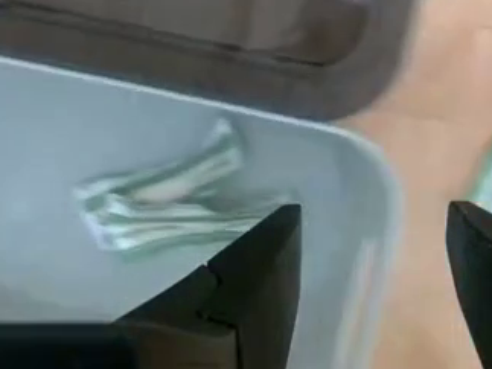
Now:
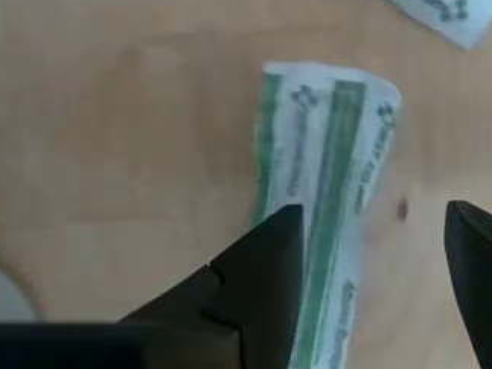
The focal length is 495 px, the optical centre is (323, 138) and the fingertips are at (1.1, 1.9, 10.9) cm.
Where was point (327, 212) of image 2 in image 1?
out of view
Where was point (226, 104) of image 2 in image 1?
out of view
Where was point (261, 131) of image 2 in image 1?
out of view
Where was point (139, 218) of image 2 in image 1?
[444, 120]
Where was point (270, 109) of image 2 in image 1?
out of view
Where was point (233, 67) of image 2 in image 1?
out of view
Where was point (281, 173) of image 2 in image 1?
out of view
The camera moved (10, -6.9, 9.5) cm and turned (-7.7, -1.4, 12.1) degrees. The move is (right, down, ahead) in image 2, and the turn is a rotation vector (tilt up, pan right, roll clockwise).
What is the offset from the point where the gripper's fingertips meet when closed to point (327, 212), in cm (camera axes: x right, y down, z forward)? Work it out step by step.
In image 1: out of view, so can't triangulate
Depth by eye ≈ 12.0 cm
Right of the camera = (x − centre x) × depth ÷ focal length = (327 − 323) × 12.0 ÷ 495 = 0.1 cm
Down from the camera = (y − centre y) × depth ÷ focal length = (212 − 138) × 12.0 ÷ 495 = 1.8 cm
From the fingertips = (right, down, depth) − fingertips = (0.1, 1.8, 12.0) − (1.1, 1.9, 10.9) = (-1.0, -0.1, 1.1) cm
Between the fingers? maybe
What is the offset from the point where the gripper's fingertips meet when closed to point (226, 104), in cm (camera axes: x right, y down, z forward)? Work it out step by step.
In image 1: out of view, so can't triangulate
Depth by eye ≈ 11.3 cm
Right of the camera = (x − centre x) × depth ÷ focal length = (226 − 323) × 11.3 ÷ 495 = -2.2 cm
Down from the camera = (y − centre y) × depth ÷ focal length = (104 − 138) × 11.3 ÷ 495 = -0.8 cm
From the fingertips = (right, down, depth) − fingertips = (-2.2, -0.8, 11.3) − (1.1, 1.9, 10.9) = (-3.3, -2.7, 0.4) cm
Between the fingers? no
